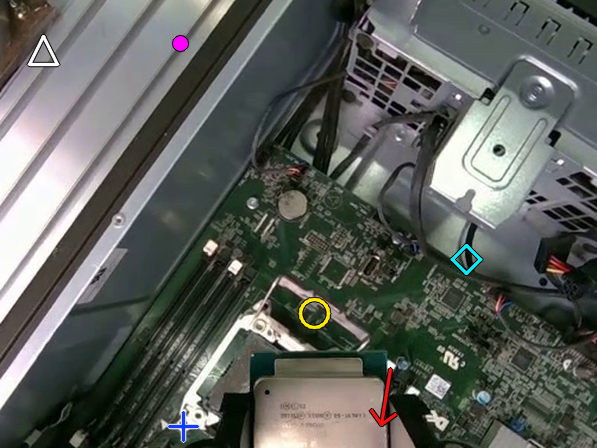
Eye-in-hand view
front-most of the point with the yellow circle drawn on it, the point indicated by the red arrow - the point indicated by the red arrow
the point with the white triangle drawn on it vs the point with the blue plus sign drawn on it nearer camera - the point with the blue plus sign drawn on it
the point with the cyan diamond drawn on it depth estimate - 12.7 inches
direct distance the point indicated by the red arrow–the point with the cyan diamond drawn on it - 7.8 inches
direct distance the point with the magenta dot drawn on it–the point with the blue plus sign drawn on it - 11.0 inches
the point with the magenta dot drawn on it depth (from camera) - 14.2 inches
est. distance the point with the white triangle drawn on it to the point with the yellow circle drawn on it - 11.4 inches
